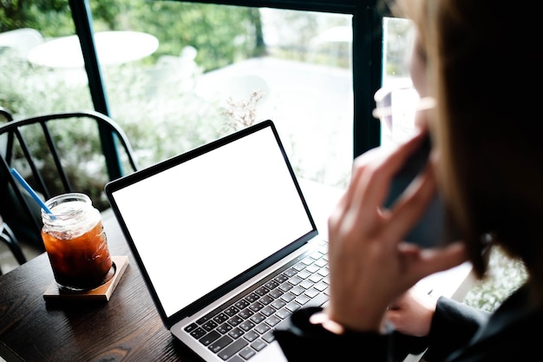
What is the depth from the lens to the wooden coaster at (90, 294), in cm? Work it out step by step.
Edges: (43, 298), (128, 260)
Actual size parallel to the image plane ≈ 17.9 cm
Size in the image = √((128 - 43)² + (298 - 260)²) = 93 px
Focal length ≈ 500 px
Depth = focal length · actual size / size in the image = 500 · 17.9 / 93 = 96.2 cm
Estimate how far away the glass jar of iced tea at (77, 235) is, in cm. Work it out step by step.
Edges: (62, 194), (88, 290)
Actual size parallel to the image plane ≈ 18.9 cm
Size in the image = √((88 - 62)² + (290 - 194)²) = 99 px
Depth = focal length · actual size / size in the image = 500 · 18.9 / 99 = 95.5 cm
